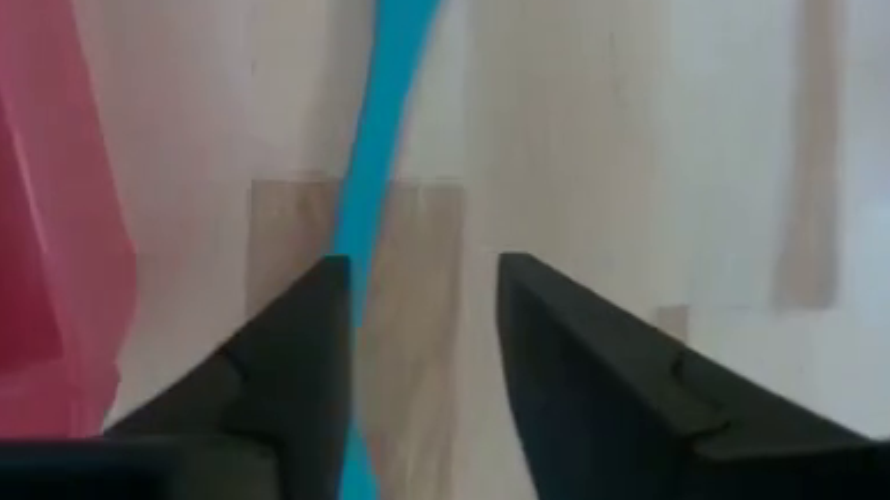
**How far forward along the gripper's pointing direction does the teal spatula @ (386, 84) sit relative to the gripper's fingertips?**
6.0 cm

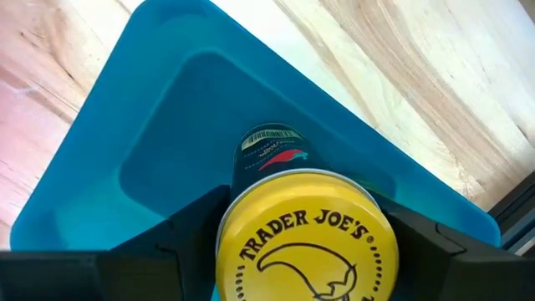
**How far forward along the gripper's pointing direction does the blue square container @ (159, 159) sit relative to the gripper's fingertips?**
6.2 cm

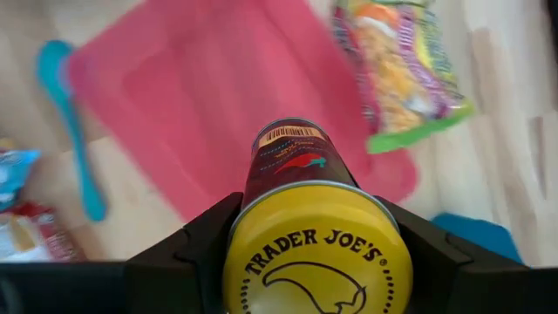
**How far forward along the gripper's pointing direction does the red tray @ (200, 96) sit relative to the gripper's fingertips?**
19.2 cm

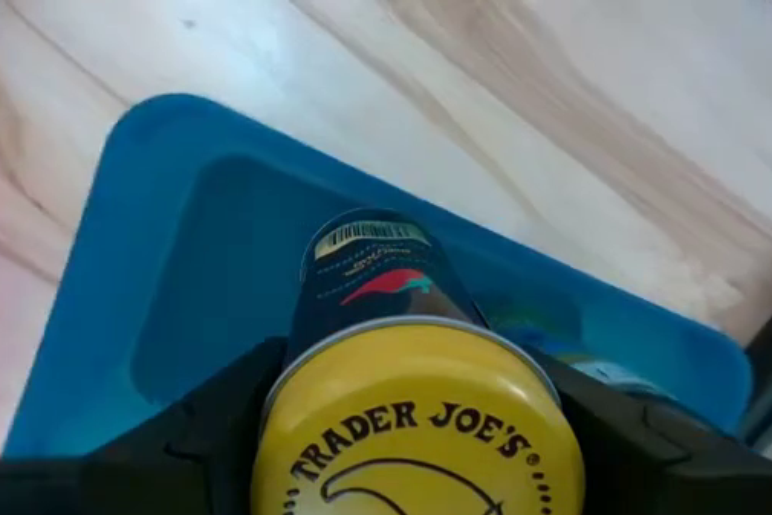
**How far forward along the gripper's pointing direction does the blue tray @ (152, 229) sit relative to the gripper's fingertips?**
8.4 cm

